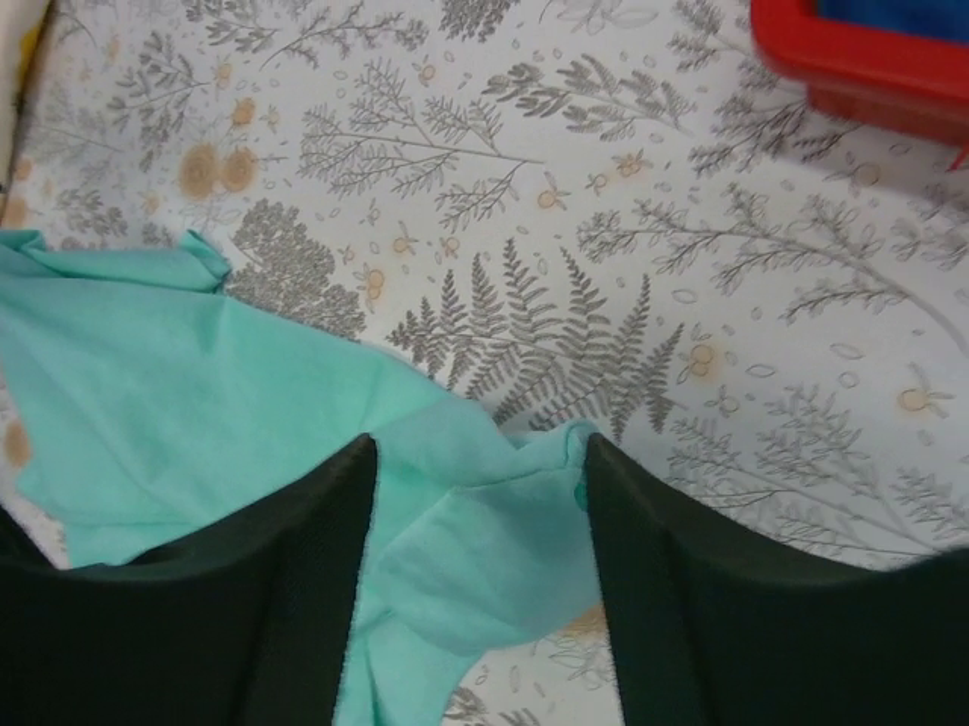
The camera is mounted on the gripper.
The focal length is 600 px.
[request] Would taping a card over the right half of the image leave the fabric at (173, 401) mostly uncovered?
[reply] Yes.
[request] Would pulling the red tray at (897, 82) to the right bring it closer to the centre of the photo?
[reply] No.
